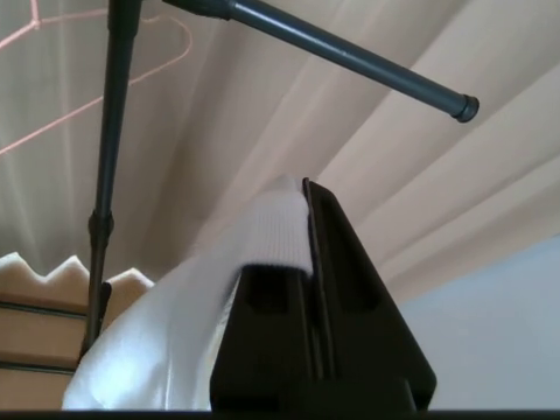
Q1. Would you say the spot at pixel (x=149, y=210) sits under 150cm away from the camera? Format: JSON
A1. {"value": true}

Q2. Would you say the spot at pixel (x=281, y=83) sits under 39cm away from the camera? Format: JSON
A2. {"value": false}

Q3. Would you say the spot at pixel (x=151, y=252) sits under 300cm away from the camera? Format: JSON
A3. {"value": true}

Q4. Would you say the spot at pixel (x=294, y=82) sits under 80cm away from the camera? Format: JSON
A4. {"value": true}

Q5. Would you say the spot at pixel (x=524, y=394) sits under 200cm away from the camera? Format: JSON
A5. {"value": true}

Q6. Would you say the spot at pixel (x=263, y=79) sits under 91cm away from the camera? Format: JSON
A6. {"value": true}

